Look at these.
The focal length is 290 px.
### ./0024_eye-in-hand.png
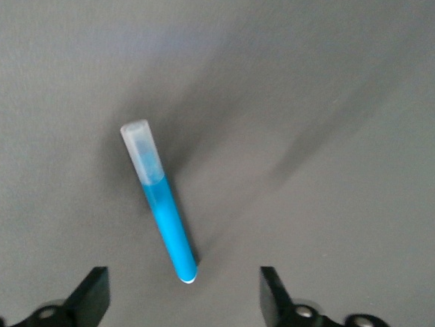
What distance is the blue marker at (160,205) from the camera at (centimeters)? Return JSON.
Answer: {"answer_cm": 18.9}
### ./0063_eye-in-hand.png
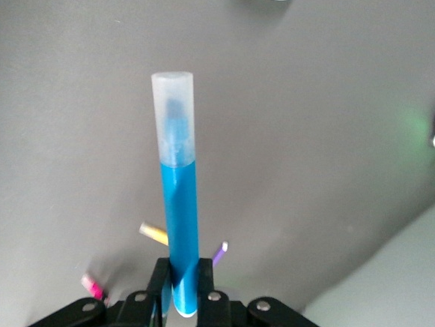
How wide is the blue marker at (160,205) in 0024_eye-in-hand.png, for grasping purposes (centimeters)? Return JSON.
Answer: {"answer_cm": 1.7}
